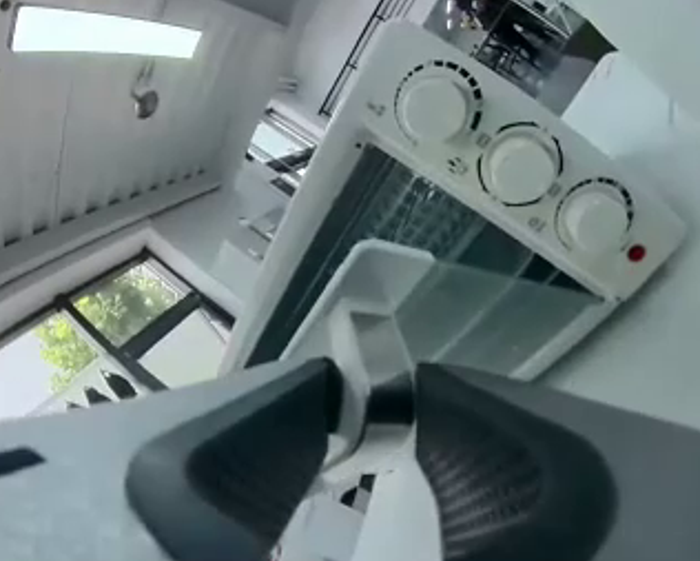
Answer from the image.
the surface at (220, 127) distance from lens - 339.5 centimetres.
the surface at (572, 229) depth (from camera) - 18.7 centimetres.
the surface at (670, 202) depth from viewpoint - 21.2 centimetres.
farther from camera (the surface at (165, 54) vs the surface at (320, 251)) - The surface at (165, 54).
the surface at (96, 191) distance from lens - 234.3 centimetres.
